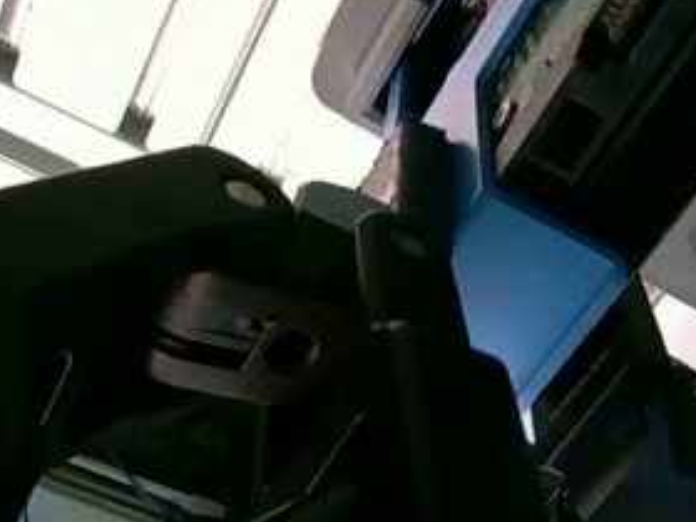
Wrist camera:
1. From the spot at pixel (615, 510), how far is the blue rail at (525, 287)? Roughly is fine.
29 mm.
2. From the spot at pixel (284, 108), how far is the spot at pixel (674, 272)? Roughly is fine.
122 mm.
3. From the spot at pixel (297, 311), how far is the spot at pixel (75, 98)? Roughly is fine.
200 mm.
4. From the spot at pixel (635, 364), how far is the spot at pixel (123, 224)? Roughly is fine.
65 mm.
5. camera distance: the blue rail at (525, 287) less than the spot at pixel (674, 272)? (yes/no)
Yes.
6. What's the depth to the spot at pixel (297, 311)? Roughly is fine.
105 mm.
7. Which one's nearer, the spot at pixel (284, 108) or the spot at pixel (635, 364)?
The spot at pixel (635, 364).
